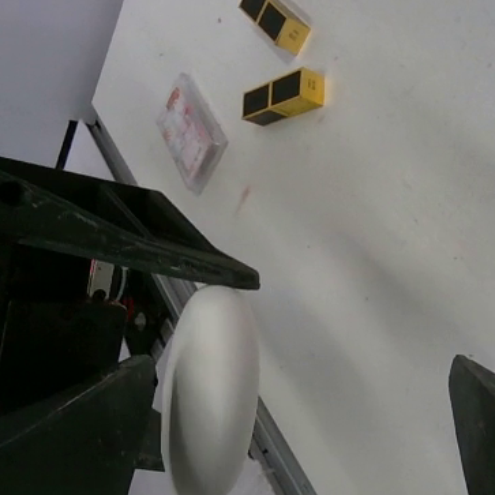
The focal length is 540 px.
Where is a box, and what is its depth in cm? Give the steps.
Position in the image: (292, 94)
Edges: (276, 79), (290, 116)
Size in the image = √((290 − 276)² + (116 − 79)²) = 40 px
True size ≈ 2.9 cm
Depth = focal length × true size / size in the image = 540 × 2.9 / 40 = 39.1 cm
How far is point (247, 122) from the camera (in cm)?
47.1
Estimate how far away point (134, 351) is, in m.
0.596
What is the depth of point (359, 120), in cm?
37.4
